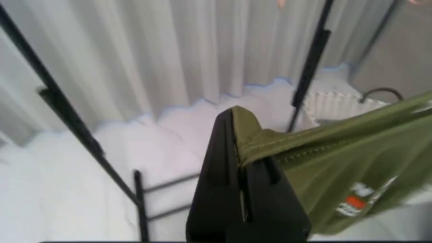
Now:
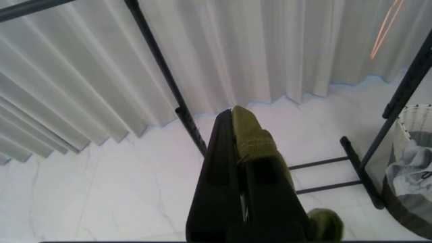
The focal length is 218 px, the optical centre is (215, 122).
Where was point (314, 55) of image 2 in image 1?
[227, 53]
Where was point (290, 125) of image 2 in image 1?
[209, 127]
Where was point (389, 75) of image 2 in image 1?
[292, 77]
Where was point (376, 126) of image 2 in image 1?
[287, 122]
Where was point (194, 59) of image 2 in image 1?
[90, 50]
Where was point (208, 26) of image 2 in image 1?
[105, 10]
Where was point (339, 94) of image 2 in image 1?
[253, 95]
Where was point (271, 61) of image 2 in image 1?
[184, 58]
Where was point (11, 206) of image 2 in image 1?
out of view
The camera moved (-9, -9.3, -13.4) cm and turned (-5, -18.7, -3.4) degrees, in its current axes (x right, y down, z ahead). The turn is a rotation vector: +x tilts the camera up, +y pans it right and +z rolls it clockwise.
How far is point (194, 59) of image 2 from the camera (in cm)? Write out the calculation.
Same point in image 1: (90, 50)
Lens distortion: small
Without the rotation = (90, 50) rotated by (5, 18.7, 3.4) degrees = (174, 33)
Disparity in y = 33 − 59 = -26 px
Pixels from centre = 33 − 122 = -89 px
Depth = (focal length × move down − pixels from centre × move ahead) / disparity = (218 × (-9.3) − (-89) × (-13.4)) / (-26) = (-2027.4 − 1192.6) / (-26) = -3220 / (-26) = 123.8 cm
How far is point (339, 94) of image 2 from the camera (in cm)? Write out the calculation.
Same point in image 1: (253, 95)
Lens distortion: small
Without the rotation = (253, 95) rotated by (5, 18.7, 3.4) degrees = (338, 76)
Disparity in y = 76 − 94 = -18 px
Pixels from centre = 76 − 122 = -46 px
Depth = (focal length × move down − pixels from centre × move ahead) / disparity = (218 × (-9.3) − (-46) × (-13.4)) / (-18) = (-2027.4 − 616.4) / (-18) = -2643.8 / (-18) = 146.9 cm
